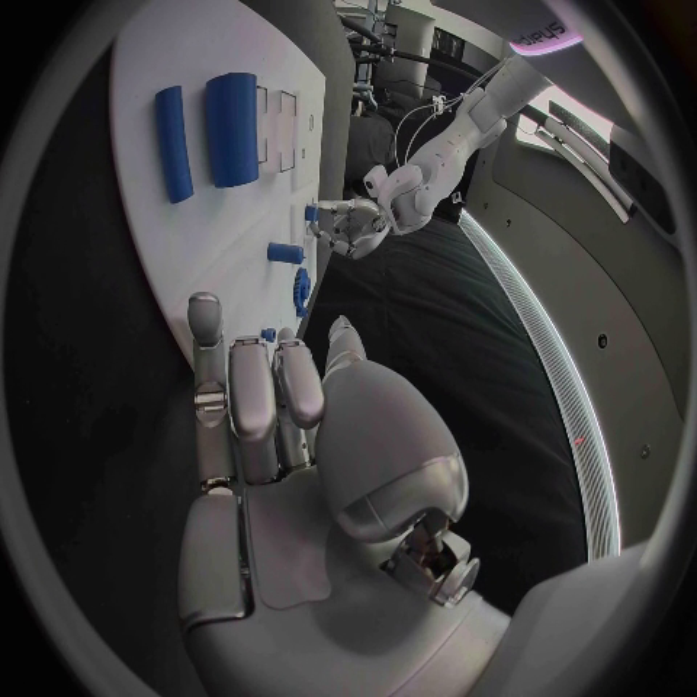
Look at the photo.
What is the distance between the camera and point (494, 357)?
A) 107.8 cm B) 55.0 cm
A
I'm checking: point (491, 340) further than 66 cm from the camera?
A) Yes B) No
A
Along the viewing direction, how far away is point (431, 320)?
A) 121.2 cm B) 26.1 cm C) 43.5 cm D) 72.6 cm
A
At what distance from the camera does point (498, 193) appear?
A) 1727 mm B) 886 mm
A
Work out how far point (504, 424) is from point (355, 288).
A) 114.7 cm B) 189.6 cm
A
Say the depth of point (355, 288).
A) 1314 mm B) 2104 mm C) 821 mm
A
